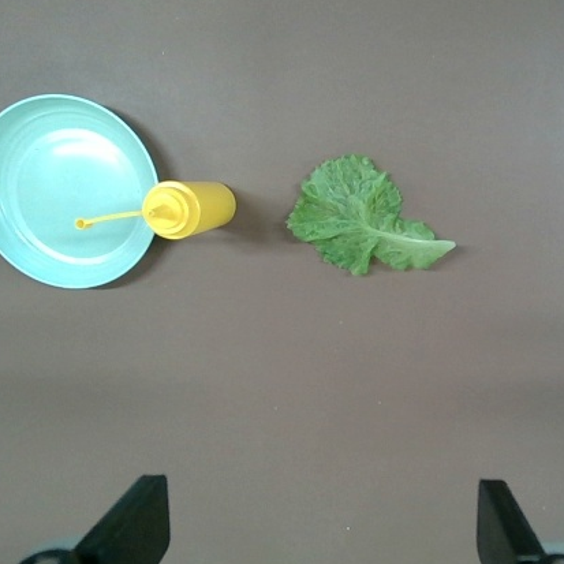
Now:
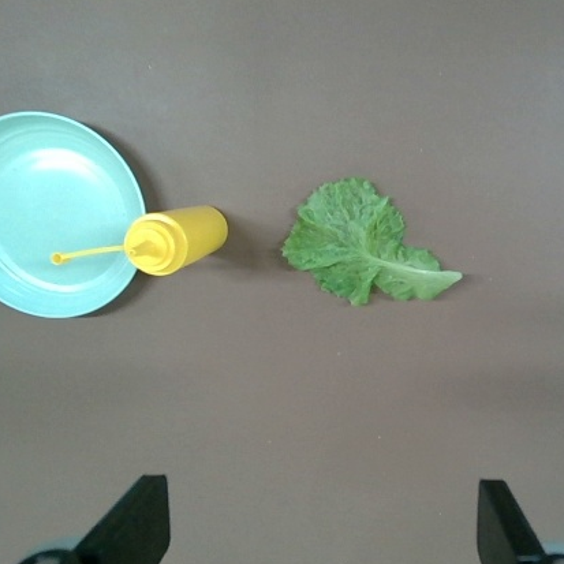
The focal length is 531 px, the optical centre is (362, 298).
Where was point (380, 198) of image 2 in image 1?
[378, 173]
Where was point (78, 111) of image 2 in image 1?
[97, 94]
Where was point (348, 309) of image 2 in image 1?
[349, 279]
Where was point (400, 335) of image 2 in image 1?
[398, 304]
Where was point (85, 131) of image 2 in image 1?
[103, 112]
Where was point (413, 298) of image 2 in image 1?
[410, 267]
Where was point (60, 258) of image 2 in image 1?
[83, 223]
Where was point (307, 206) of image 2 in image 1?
[310, 182]
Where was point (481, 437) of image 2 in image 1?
[476, 403]
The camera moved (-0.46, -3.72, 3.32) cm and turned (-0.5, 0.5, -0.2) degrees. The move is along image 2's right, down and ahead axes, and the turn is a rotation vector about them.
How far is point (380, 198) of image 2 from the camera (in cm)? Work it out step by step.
In image 1: (378, 173)
Lens distortion: small
Corrected for the turn = (378, 173) rotated by (0.5, -0.5, 0.2) degrees = (374, 168)
Disparity in y = 168 - 198 = -30 px
Pixels from centre = 168 - 298 = -130 px
Depth = (focal length · move down - pixels from centre · move ahead) / disparity = (531 · (-3.72) - (-130) · 3.32) / (-30) = (-1975.32 - (-431.6)) / (-30) = -1543.72 / (-30) = 51.5 cm
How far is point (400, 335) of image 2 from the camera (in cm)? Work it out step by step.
In image 1: (398, 304)
Lens distortion: small
Corrected for the turn = (398, 304) rotated by (0.5, -0.5, 0.2) degrees = (393, 299)
Disparity in y = 299 - 335 = -36 px
Pixels from centre = 299 - 298 = 1 px
Depth = (focal length · move down - pixels from centre · move ahead) / disparity = (531 · (-3.72) - 1 · 3.32) / (-36) = (-1975.32 - 3.32) / (-36) = -1978.64 / (-36) = 55.0 cm
